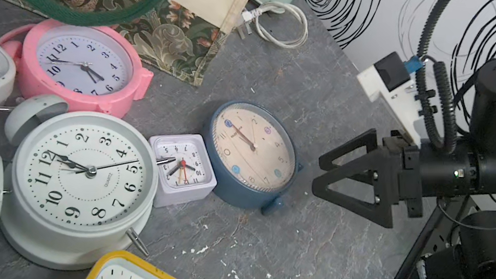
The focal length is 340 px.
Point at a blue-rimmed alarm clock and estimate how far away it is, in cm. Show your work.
Pixel: (255, 163)
Edges: (204, 132), (292, 181)
Size in the image = √((292 - 204)² + (181 - 132)²) = 101 px
Actual size ≈ 12.0 cm
Depth = focal length · actual size / size in the image = 340 · 12.0 / 101 = 40.4 cm
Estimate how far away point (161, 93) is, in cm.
41.7
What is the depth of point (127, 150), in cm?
30.5
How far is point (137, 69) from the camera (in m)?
0.363
